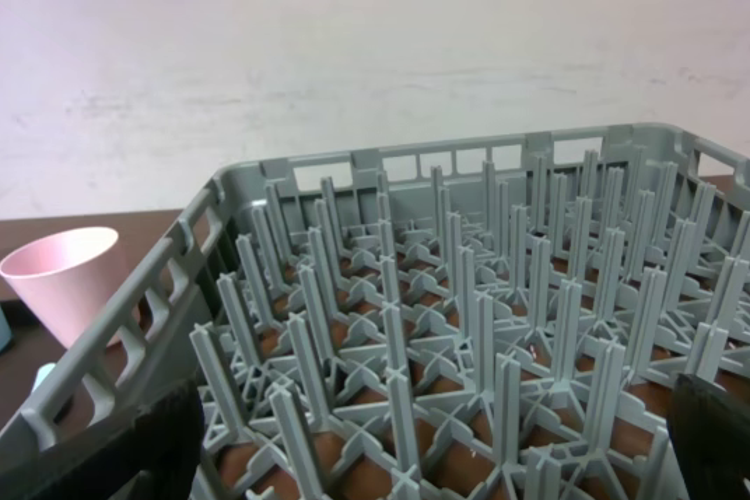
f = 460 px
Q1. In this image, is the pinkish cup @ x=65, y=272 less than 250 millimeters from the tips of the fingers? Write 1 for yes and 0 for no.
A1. 0

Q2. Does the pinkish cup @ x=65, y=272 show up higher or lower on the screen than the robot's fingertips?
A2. higher

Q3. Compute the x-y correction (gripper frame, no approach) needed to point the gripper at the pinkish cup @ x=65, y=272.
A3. left by 272 millimeters; down by 79 millimeters

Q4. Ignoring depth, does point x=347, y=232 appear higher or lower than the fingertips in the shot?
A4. higher

